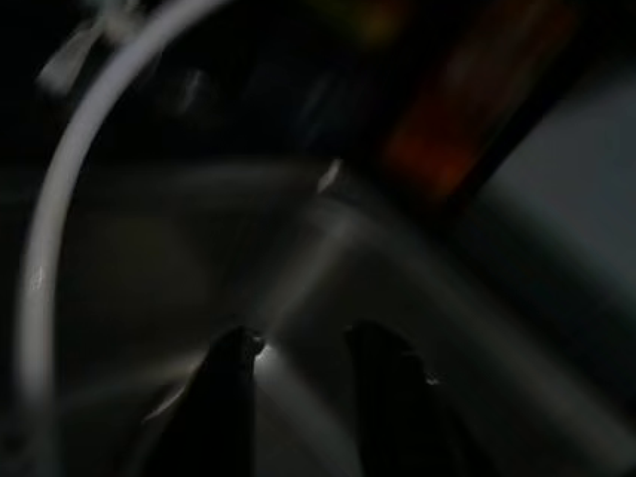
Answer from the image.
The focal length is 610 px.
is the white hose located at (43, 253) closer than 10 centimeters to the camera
No.
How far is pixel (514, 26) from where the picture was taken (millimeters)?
Approx. 575 millimeters.
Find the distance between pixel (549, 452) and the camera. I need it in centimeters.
Approx. 47.5 centimeters.
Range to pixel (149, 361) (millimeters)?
Approx. 503 millimeters.
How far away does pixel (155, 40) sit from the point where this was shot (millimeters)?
Approx. 275 millimeters.
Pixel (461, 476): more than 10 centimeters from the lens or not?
No.
